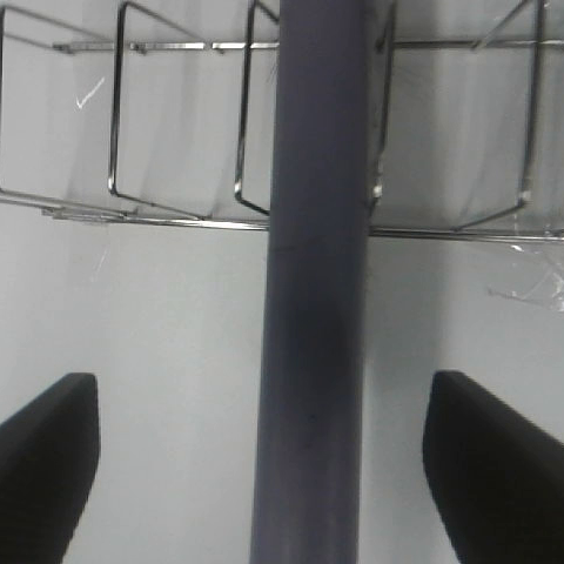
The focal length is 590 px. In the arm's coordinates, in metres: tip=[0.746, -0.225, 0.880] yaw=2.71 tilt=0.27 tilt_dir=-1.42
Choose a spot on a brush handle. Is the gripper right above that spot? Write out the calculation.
Brush handle: pixel (317, 294)
Going straight down, the gripper lands at: (282, 351)
Error right in the image ≈ 0.009 m
Error up in the image ≈ 0.015 m
Image right, in the arm's axes = (cos(yaw), sin(yaw)) = (cos(2.71), sin(2.71)) = (-0.908, 0.418)
Image up, in the arm's axes = (-sin(yaw), cos(yaw)) = (-0.418, -0.908)
Move = error right * image right + error up * image up = 0.009 * (-0.908, 0.418) + 0.015 * (-0.418, -0.908) = (-0.014, -0.010) m
Goal = tip + move = (0.746, -0.225) + (-0.014, -0.010) = (0.732, -0.235) m
Distance to move = sqrt((-0.014)^2 + (-0.010)^2) = 0.017 m
Lined up (within 0.02 m)? 0.017 < 0.02, so yes
